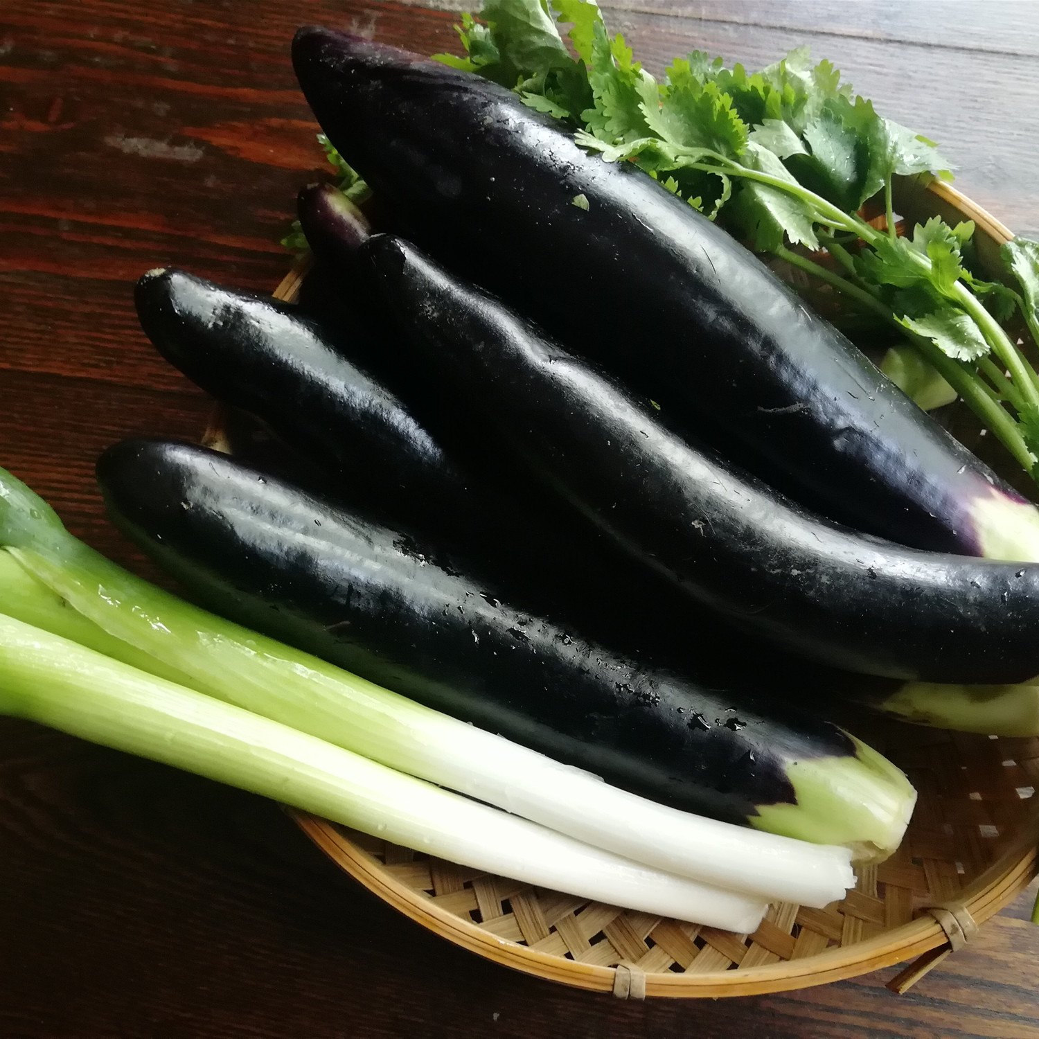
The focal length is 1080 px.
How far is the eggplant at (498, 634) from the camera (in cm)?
33.6
